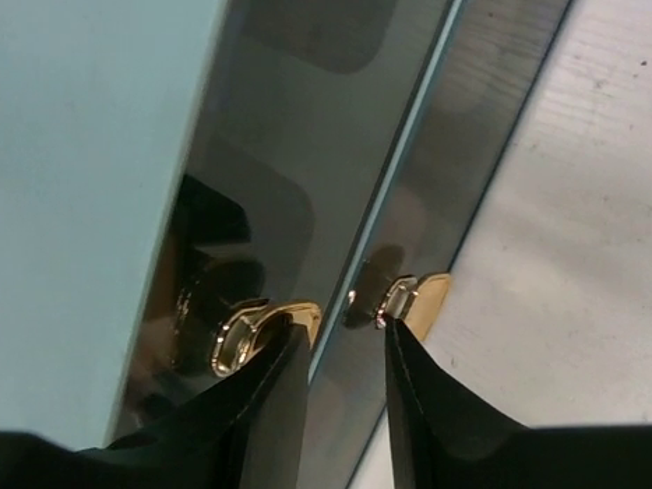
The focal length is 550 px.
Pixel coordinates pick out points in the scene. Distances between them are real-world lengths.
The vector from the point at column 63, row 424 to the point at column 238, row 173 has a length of 8.3 centimeters.
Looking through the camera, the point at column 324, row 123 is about 14.3 centimeters away.
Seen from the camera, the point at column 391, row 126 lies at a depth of 16.4 centimeters.
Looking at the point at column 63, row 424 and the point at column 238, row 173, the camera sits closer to the point at column 238, row 173.
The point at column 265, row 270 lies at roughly 15.1 centimeters from the camera.
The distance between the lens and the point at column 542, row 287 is 22.3 centimeters.
